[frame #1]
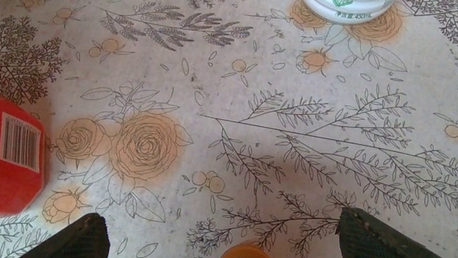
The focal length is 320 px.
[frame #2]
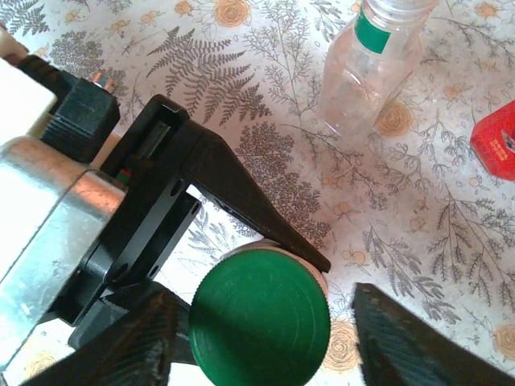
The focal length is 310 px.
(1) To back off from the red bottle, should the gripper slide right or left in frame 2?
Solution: left
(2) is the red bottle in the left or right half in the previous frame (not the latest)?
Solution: left
